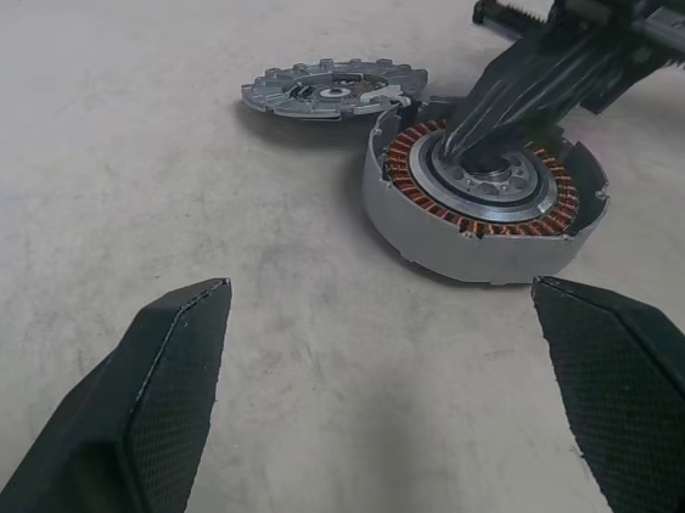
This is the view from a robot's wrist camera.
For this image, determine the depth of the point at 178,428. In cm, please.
7.2 cm
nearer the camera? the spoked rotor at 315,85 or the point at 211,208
the point at 211,208
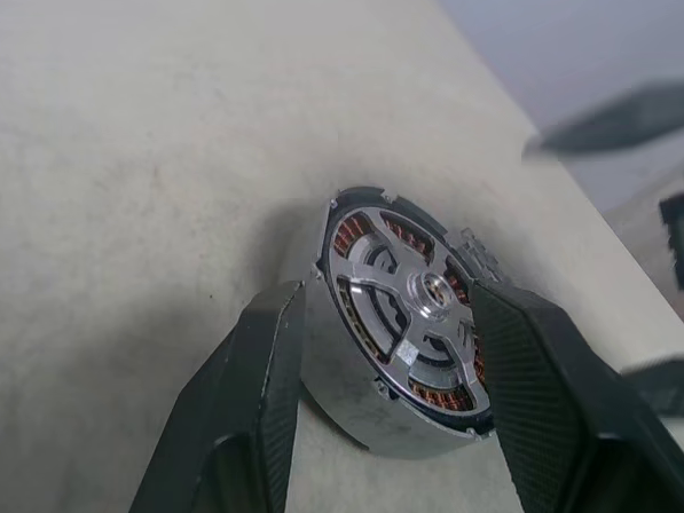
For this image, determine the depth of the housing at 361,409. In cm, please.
12.9 cm
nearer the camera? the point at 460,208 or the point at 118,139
the point at 118,139
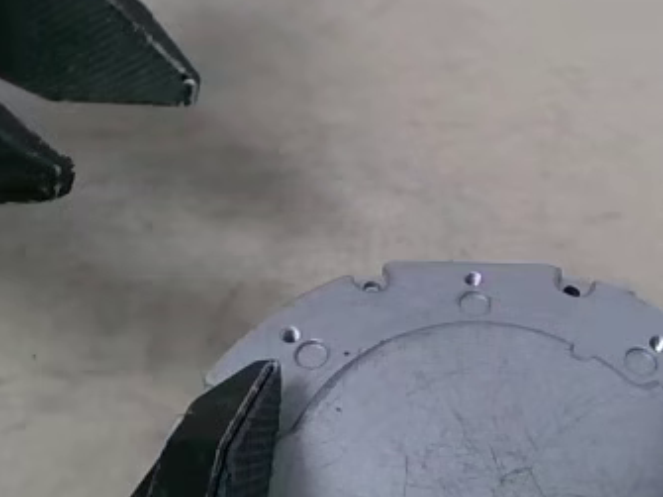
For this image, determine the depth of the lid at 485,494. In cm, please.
9.3 cm
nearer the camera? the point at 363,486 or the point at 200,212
the point at 363,486
